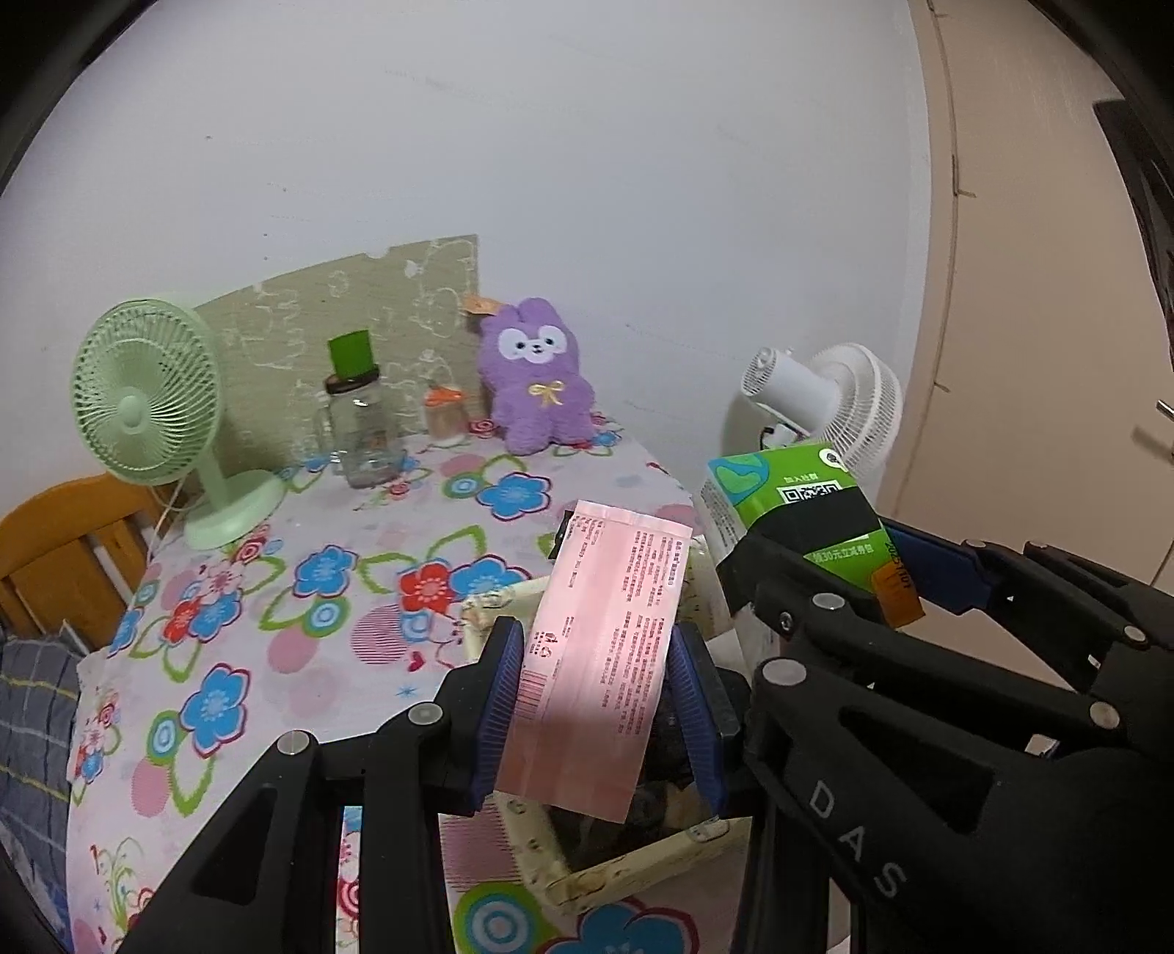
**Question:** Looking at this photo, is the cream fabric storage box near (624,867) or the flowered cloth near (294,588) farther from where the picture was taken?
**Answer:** The more distant is the flowered cloth.

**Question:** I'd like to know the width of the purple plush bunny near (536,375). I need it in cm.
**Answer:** Maybe 12.4 centimeters.

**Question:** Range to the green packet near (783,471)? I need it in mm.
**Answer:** Looks like 134 millimeters.

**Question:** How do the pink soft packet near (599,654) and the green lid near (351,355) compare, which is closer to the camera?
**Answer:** That would be the pink soft packet.

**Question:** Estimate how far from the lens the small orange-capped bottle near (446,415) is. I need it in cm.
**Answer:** Approximately 56.6 centimeters.

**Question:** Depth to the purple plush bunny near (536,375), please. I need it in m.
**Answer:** Somewhere near 0.544 meters.

